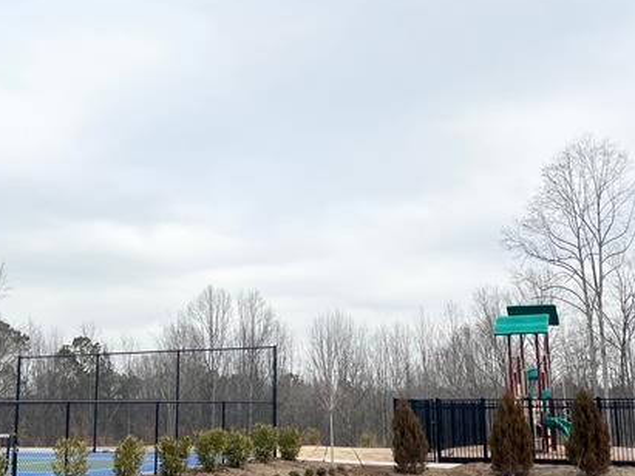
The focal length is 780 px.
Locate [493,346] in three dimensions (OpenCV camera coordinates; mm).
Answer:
(8841, 5492, 39759)

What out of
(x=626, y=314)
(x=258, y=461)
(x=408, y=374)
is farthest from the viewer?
(x=408, y=374)

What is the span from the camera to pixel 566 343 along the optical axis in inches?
1539

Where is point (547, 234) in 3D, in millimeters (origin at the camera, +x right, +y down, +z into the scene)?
(10281, -165, 35482)

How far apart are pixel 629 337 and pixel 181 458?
26.9 meters

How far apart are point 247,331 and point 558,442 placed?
2253cm

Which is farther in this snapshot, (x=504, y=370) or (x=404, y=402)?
(x=504, y=370)

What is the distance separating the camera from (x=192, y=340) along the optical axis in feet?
143

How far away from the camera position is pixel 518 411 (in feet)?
60.4

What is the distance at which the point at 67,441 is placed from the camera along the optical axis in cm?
1258

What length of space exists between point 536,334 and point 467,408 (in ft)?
9.75

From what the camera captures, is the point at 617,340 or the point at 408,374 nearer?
the point at 617,340

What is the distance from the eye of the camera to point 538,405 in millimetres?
21029

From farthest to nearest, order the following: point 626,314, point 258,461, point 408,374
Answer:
point 408,374, point 626,314, point 258,461

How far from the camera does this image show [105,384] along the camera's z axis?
38805mm

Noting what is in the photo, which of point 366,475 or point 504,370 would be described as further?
point 504,370

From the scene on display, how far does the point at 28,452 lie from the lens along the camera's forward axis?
26.5m

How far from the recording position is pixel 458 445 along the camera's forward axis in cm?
2163

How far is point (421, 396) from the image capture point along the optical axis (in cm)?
4147

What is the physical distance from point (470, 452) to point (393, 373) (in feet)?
72.1

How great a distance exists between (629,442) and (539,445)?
260 cm

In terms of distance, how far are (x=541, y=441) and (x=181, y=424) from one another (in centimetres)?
1744

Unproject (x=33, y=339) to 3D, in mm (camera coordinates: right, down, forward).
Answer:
(-17383, 6199, 46924)
